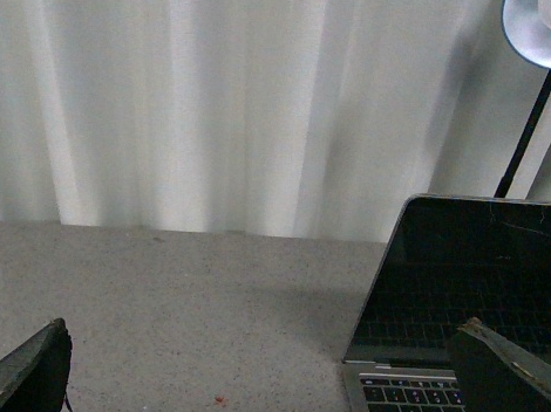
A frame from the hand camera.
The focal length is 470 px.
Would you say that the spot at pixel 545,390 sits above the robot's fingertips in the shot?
no
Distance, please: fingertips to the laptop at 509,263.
around 32.2 cm
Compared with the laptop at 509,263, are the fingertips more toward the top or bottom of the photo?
bottom
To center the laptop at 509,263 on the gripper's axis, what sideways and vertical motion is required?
20.9 cm to the right, 12.1 cm down
